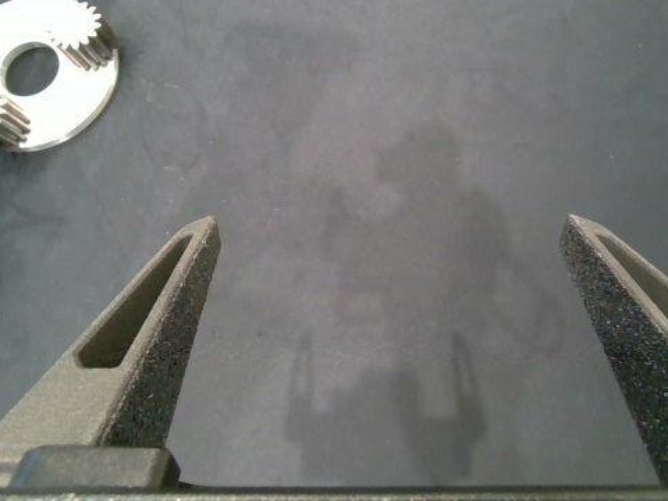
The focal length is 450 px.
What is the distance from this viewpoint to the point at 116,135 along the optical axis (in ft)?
1.183

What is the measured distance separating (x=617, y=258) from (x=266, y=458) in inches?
10.38

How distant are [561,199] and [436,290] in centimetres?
11.4

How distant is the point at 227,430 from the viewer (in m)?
0.305

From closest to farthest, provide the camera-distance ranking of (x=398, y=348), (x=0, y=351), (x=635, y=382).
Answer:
(x=635, y=382) < (x=398, y=348) < (x=0, y=351)

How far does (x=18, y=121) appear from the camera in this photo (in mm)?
350

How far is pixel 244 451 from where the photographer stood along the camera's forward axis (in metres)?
0.302

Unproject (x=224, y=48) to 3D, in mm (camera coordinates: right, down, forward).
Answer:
(-89, -165, 371)

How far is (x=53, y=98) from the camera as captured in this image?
0.363 metres

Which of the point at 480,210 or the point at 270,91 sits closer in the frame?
the point at 480,210

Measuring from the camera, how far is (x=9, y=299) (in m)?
0.338

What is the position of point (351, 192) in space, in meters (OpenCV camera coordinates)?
(0.013, -0.043, 0.335)

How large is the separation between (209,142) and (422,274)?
191 mm

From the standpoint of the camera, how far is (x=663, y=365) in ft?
0.261

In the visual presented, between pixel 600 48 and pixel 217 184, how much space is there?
31.7cm

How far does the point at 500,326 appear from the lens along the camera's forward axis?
306 millimetres

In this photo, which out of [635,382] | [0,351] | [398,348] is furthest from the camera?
[0,351]

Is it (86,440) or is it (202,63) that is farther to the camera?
(202,63)

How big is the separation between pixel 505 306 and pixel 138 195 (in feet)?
0.926

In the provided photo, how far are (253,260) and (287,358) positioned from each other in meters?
0.073

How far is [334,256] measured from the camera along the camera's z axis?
32.5cm

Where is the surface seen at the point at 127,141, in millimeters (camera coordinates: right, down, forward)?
(-162, -86, 359)

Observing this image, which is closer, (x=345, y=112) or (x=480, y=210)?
(x=480, y=210)
